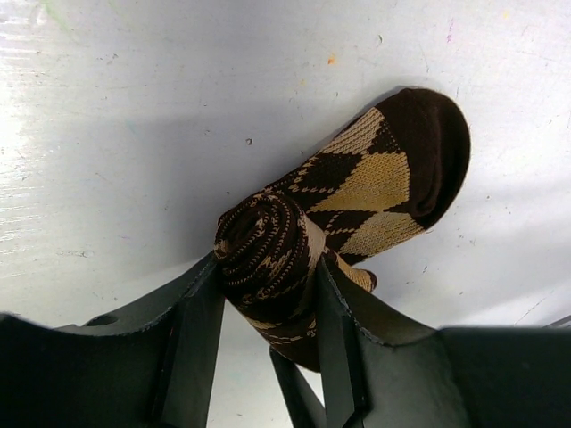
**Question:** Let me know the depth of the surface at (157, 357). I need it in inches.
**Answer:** ~2.6in

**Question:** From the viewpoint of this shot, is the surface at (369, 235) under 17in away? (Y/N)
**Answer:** Y

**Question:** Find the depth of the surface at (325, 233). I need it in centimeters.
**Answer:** ~16.6cm

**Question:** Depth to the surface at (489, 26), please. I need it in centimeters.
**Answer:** ~15.3cm

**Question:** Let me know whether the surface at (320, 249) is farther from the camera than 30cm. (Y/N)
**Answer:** N

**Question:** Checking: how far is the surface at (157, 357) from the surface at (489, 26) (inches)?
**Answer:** ~7.2in

